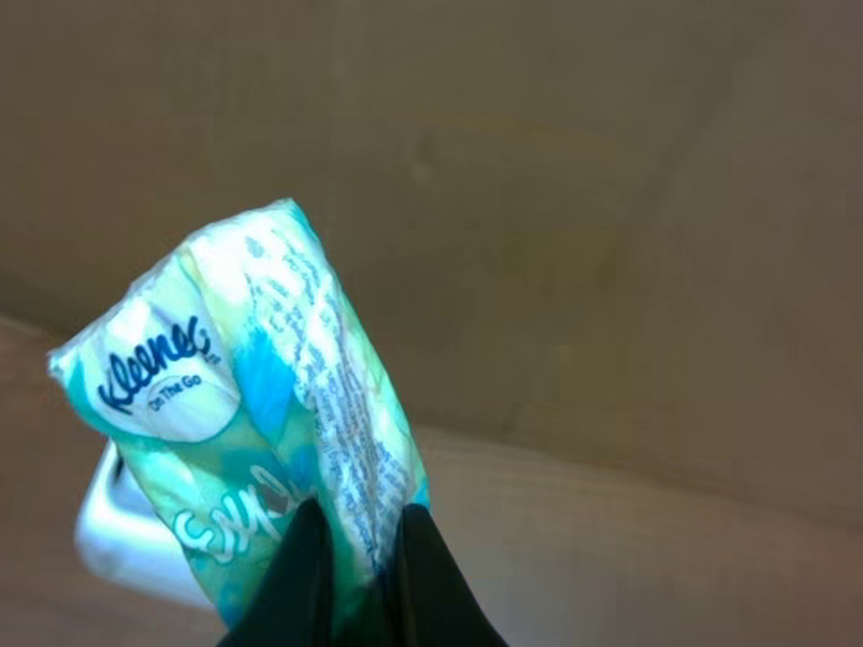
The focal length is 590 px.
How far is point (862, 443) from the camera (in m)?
0.36
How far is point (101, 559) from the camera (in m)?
0.34
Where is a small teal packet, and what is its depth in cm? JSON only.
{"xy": [225, 374], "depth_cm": 8.4}
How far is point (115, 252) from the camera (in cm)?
37.7
